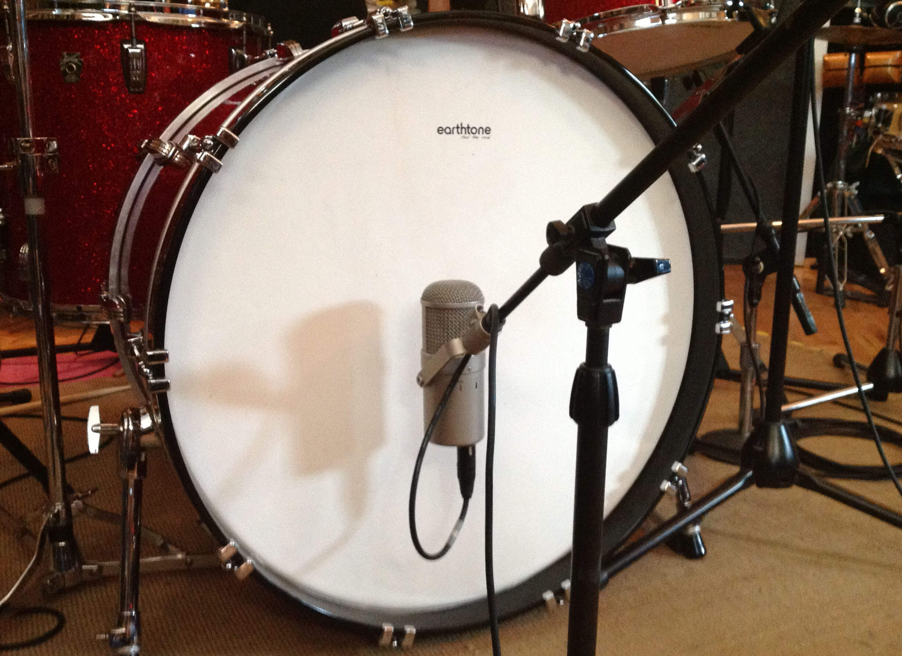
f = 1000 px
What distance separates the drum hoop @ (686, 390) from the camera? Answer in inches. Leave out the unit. 44.9
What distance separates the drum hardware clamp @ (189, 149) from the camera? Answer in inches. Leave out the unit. 35.1
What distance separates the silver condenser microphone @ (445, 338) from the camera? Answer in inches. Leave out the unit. 37.7
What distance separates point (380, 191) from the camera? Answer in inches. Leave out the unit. 38.5
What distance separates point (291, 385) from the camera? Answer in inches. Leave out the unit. 39.1
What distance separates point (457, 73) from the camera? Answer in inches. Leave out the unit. 38.1
